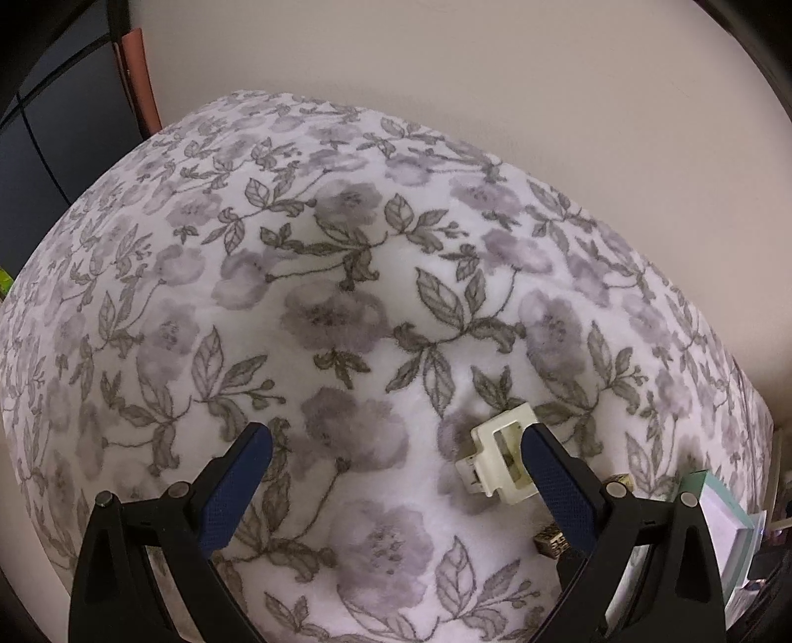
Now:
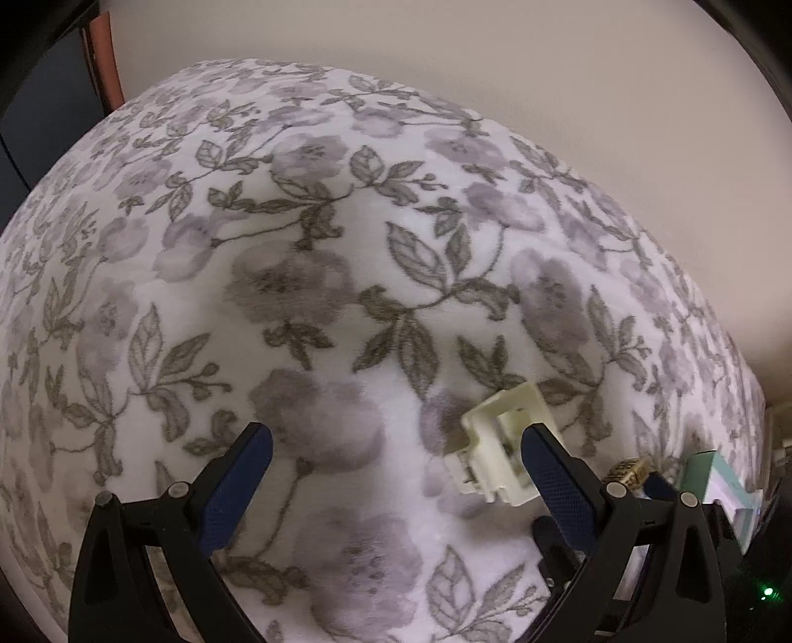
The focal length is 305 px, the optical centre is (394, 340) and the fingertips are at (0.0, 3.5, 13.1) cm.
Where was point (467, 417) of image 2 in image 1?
[475, 431]
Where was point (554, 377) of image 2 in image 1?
[552, 401]
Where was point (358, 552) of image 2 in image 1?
[381, 537]
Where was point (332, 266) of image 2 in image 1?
[370, 305]
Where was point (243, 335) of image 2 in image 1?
[296, 358]
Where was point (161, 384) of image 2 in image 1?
[222, 394]
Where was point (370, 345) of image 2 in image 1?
[400, 371]
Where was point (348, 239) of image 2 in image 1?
[383, 282]
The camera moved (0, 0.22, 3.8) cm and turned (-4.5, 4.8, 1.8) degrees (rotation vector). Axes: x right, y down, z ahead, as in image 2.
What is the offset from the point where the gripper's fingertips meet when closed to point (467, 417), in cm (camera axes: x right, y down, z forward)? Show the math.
Same point in image 1: (475, 431)
Lens distortion: too large to triangulate
Depth ~ 13.2 cm
Right of the camera ~ 3.3 cm
Down from the camera ~ 3.5 cm
From the fingertips = (right, down, depth) - fingertips = (3.3, 3.5, 13.2) - (0.0, 3.5, 13.1) = (3.3, 0.0, 0.1) cm
Would closing now pinch that exact spot? maybe
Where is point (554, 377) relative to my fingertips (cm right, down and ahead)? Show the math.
Same point in image 1: (552, 401)
Lens distortion: too large to triangulate
Depth ~ 15.9 cm
Right of the camera ~ 9.3 cm
Down from the camera ~ 2.1 cm
From the fingertips = (right, down, depth) - fingertips = (9.3, 2.1, 15.9) - (0.0, 3.5, 13.1) = (9.3, -1.4, 2.8) cm
Would closing now pinch that exact spot? no
